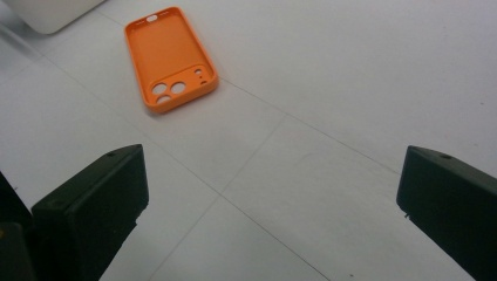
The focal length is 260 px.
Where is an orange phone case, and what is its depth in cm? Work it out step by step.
Position in the image: (176, 74)
Edges: (136, 72), (199, 44)
Size in pixels = sqrt((199 - 136)^2 + (72 - 44)^2) = 69 px
Real size: about 7.6 cm
Depth = focal length * real size / size in pixels = 260 * 7.6 / 69 = 28.6 cm
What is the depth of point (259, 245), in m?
0.180
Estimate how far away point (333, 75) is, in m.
0.245
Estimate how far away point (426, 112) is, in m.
0.213
